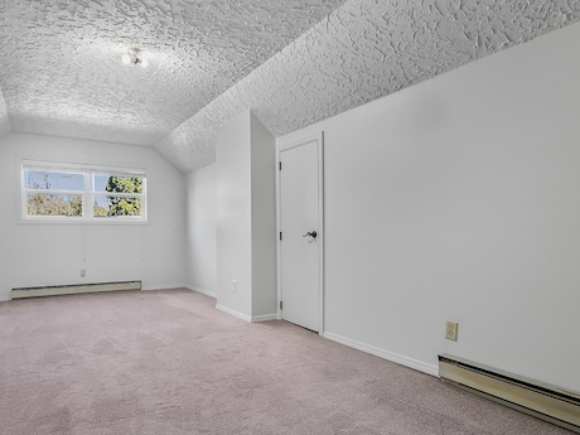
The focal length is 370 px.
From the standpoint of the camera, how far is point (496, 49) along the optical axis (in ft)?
7.49

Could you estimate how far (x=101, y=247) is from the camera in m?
5.74

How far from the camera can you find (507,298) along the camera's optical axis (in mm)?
2210

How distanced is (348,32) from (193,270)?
4666mm

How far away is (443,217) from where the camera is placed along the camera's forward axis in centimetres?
254

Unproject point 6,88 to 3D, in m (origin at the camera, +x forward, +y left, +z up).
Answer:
(3.61, 2.91, 1.32)

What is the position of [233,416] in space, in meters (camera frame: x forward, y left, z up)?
(1.85, 0.29, -1.04)

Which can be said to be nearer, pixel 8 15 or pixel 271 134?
pixel 8 15

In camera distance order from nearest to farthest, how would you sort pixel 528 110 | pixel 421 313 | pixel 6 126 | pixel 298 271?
pixel 528 110
pixel 421 313
pixel 298 271
pixel 6 126

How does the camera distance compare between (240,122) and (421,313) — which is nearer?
(421,313)

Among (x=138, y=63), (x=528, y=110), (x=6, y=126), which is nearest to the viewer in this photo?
(x=528, y=110)

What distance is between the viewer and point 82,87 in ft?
12.2

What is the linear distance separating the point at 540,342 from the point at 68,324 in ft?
13.1

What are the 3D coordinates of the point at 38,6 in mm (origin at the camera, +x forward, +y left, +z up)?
(2309, 1619, 1350)

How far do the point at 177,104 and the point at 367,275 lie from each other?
2.90m

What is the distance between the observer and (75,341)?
3.09m

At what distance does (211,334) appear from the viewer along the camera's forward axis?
133 inches

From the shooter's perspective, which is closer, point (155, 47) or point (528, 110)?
point (528, 110)

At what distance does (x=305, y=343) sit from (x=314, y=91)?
2.15 meters

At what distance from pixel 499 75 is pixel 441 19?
1.50 feet

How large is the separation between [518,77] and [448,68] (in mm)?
435

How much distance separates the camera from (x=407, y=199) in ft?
9.02

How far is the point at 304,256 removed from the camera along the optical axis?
3.69 m
